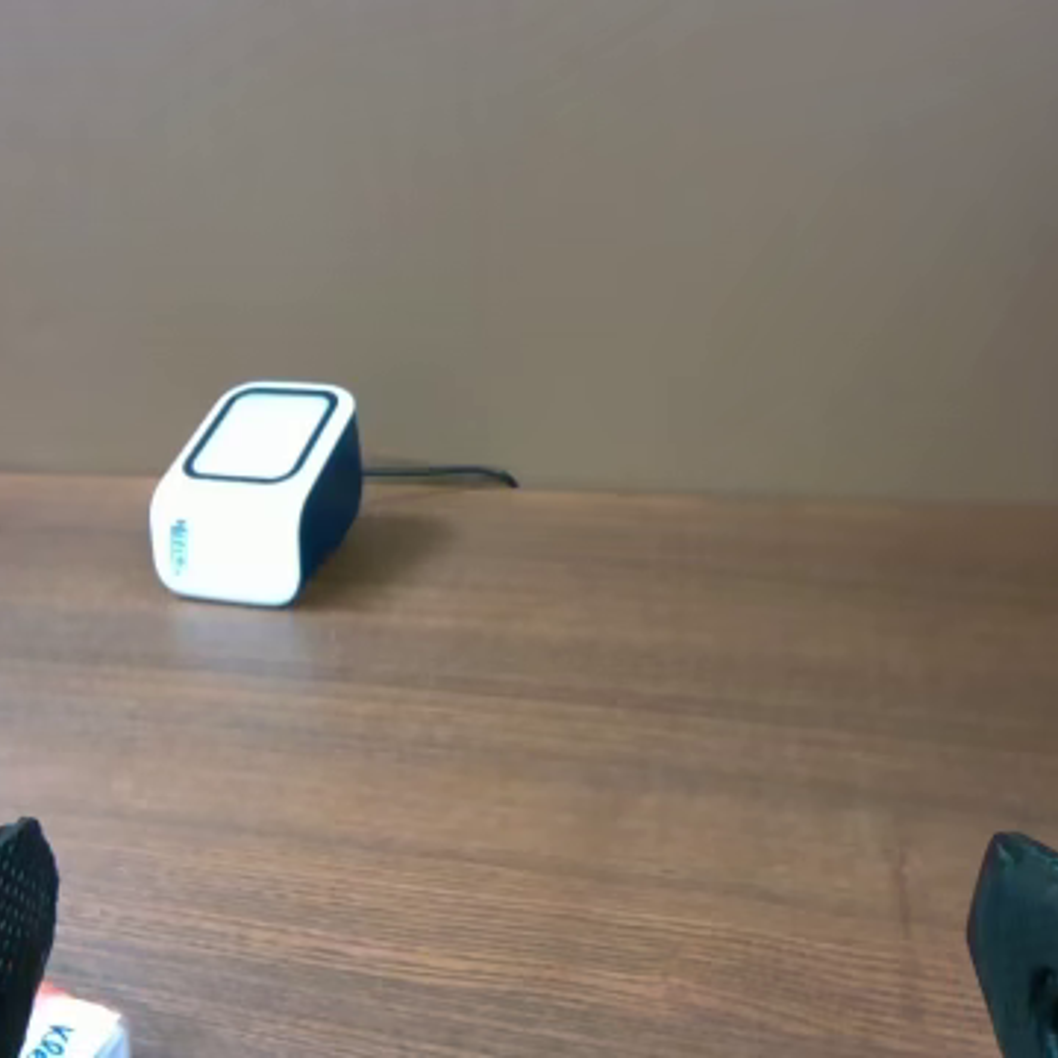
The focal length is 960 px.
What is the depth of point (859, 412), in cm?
58.0
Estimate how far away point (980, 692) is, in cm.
41.7
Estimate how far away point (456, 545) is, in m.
0.570
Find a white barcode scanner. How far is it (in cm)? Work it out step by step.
Pixel: (260, 489)
Opposite edges: (154, 493), (360, 493)
Size in the image = 360 - 154 = 206 px
True size ~ 11.2 cm
Distance = focal length * true size / size in the image = 960 * 11.2 / 206 = 52.2 cm
